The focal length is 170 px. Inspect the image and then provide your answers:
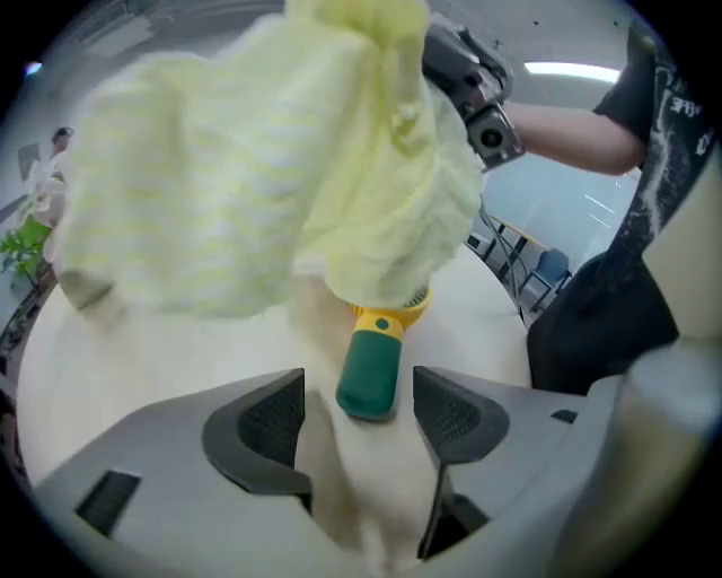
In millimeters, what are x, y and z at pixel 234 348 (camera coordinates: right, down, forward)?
(-103, 50, 117)

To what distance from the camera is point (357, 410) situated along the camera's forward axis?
0.089m

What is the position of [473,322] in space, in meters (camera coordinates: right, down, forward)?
(0.149, 0.046, 0.199)

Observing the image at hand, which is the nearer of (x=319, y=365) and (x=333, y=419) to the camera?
(x=333, y=419)

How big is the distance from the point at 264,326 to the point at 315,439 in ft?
0.323

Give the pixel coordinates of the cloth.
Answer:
[281,168]

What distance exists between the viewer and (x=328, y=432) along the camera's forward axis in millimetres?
90

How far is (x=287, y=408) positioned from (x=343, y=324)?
0.306 ft

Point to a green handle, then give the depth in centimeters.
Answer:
[370,373], 9.8 centimeters

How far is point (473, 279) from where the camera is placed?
291 mm

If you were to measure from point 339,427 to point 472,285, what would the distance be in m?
0.294

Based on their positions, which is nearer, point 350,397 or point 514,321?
point 350,397

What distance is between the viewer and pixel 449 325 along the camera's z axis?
18.6 cm

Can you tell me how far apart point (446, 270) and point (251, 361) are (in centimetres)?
31.3

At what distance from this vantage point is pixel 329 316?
0.162 meters

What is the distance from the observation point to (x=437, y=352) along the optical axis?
0.155 meters

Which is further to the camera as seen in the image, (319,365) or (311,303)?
(311,303)

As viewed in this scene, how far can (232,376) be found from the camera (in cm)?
10.1

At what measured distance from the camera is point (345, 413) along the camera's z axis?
0.335 ft
